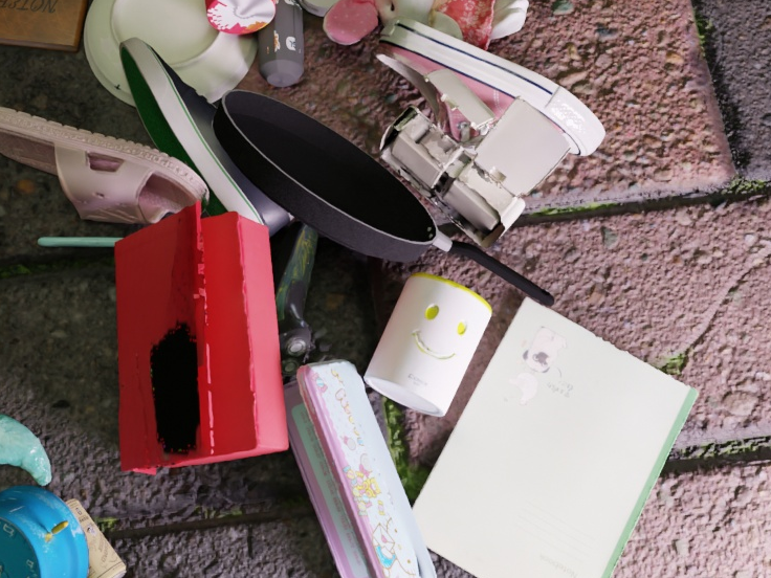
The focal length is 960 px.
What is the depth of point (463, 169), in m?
0.82
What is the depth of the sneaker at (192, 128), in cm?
92.5
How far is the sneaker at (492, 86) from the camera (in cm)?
91.3
